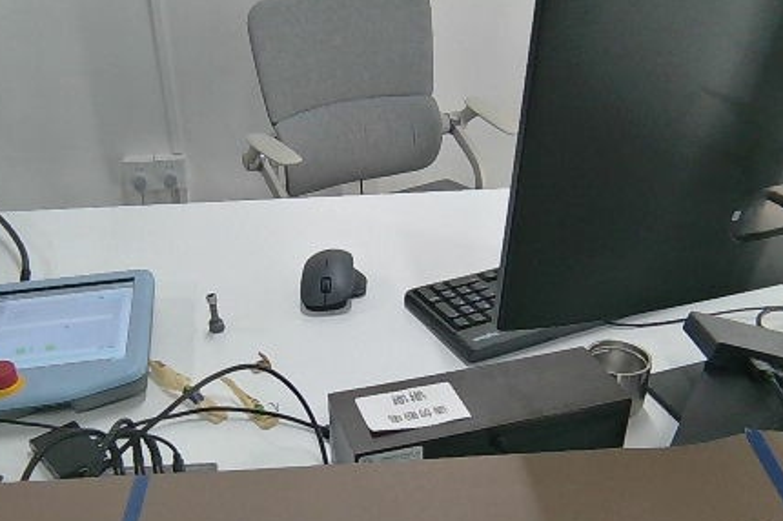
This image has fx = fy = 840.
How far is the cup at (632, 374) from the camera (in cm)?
72.2
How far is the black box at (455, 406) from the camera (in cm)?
65.7
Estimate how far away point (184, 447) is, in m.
0.733
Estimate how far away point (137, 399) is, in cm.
78.9
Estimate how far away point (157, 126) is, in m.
2.346
